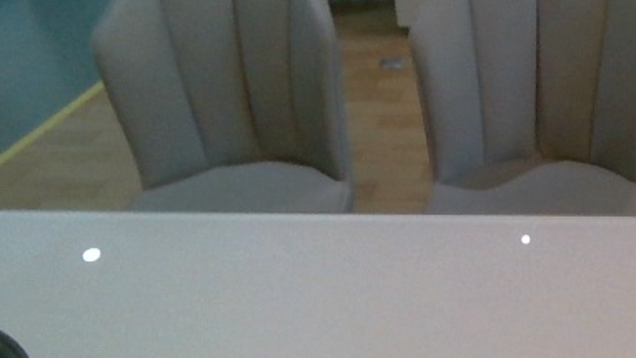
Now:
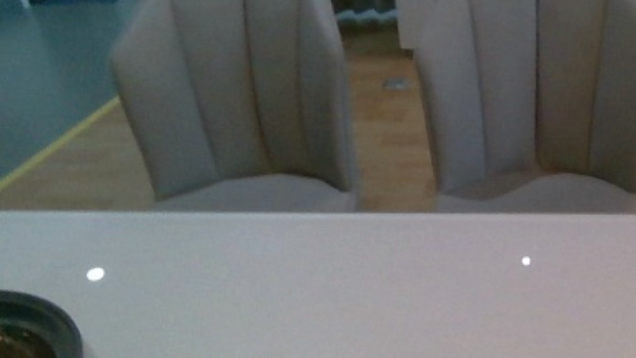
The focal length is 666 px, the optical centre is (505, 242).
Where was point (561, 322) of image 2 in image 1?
[563, 336]
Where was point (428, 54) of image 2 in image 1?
[424, 37]
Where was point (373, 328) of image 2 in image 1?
[363, 342]
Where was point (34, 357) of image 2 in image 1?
out of view
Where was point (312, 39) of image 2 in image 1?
[302, 22]
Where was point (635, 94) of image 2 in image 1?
out of view
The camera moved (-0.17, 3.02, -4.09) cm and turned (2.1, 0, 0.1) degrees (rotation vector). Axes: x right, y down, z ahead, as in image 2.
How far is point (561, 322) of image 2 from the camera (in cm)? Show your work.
In image 1: (563, 336)
Lens distortion: small
Corrected for the turn = (563, 336) rotated by (-2.1, 0, -0.1) degrees = (564, 361)
Parallax in y = 361 − 322 = 39 px
Pixels from centre = 361 − 242 = 119 px
Depth = (focal length × move down − pixels from centre × move ahead) ÷ parallax = (666 × 3.02 − 119 × (-4.09)) ÷ 39 = (2011.32 − (-486.71)) ÷ 39 = 2498.03 ÷ 39 = 64.1 cm
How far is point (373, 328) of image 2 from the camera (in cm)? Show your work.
In image 1: (363, 342)
Lens distortion: small
Corrected for the turn = (363, 342) rotated by (-2.1, 0, -0.1) degrees = (362, 367)
Parallax in y = 367 − 328 = 39 px
Pixels from centre = 367 − 242 = 125 px
Depth = (focal length × move down − pixels from centre × move ahead) ÷ parallax = (666 × 3.02 − 125 × (-4.09)) ÷ 39 = (2011.32 − (-511.25)) ÷ 39 = 2522.57 ÷ 39 = 64.7 cm
